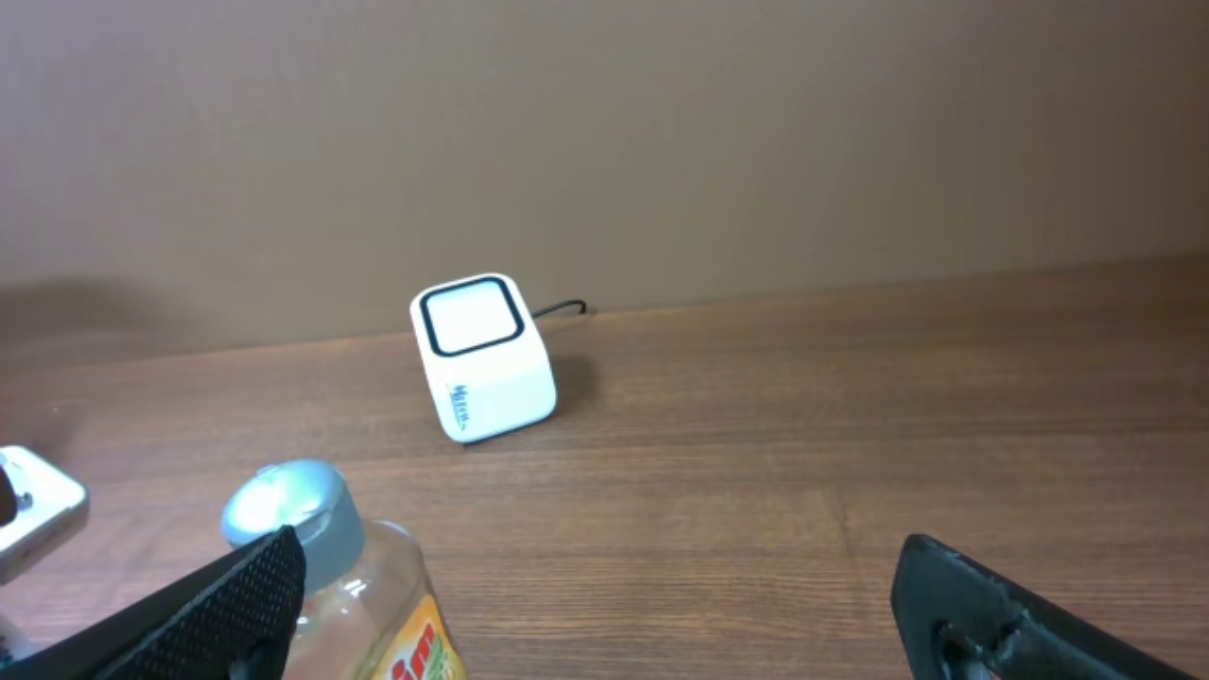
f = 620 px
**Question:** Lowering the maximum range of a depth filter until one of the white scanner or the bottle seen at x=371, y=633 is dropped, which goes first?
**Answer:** the white scanner

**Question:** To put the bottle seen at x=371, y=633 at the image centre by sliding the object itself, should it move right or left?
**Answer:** right

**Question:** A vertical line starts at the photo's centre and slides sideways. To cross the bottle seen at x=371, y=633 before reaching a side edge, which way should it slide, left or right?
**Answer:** left

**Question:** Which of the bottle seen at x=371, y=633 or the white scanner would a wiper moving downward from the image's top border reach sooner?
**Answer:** the white scanner

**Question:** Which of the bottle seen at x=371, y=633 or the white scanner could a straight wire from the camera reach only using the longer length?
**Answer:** the white scanner

